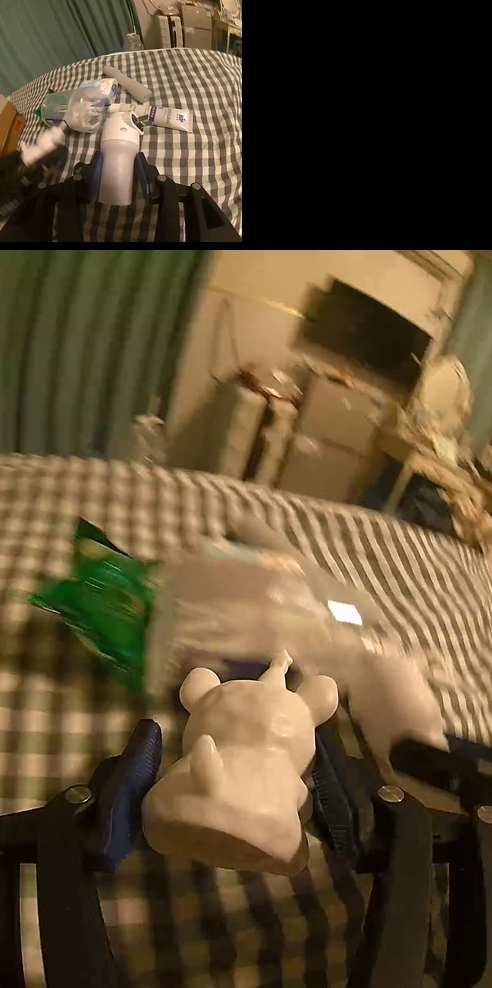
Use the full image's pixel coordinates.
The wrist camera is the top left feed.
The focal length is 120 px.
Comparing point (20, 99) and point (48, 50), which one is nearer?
point (20, 99)

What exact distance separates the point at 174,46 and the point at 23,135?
5.008 feet

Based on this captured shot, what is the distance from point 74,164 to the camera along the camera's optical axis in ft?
0.49

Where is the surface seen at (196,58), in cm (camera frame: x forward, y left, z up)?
(17.4, -14.7, 12.2)

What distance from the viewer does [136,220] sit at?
0.09m

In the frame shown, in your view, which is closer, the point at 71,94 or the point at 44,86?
the point at 71,94

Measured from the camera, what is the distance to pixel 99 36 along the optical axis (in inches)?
59.11

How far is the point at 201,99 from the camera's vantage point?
0.481ft

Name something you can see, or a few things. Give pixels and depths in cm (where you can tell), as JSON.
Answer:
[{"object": "cluttered desk", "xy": [197, 29]}, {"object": "figurine", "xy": [42, 145], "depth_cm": 11.6}, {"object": "white foam cylinder", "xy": [127, 85], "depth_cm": 19.4}, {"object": "white BOP tube", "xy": [170, 118], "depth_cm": 14.1}, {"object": "checked cloth", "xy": [207, 110], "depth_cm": 13.7}, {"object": "tissue pack", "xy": [104, 87], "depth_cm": 18.9}]

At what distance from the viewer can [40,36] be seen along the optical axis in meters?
0.76

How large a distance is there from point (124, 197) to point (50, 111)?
15.3 cm

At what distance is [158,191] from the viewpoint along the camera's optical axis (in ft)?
0.21

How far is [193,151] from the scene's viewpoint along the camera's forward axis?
0.12m

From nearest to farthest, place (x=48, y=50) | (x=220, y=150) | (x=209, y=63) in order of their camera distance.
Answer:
(x=220, y=150) < (x=209, y=63) < (x=48, y=50)

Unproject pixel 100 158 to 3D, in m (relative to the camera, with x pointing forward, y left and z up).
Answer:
(0.105, 0.018, -0.035)

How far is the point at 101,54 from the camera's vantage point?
69.10 inches

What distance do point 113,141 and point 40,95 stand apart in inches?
11.68

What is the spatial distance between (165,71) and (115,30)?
1.75m
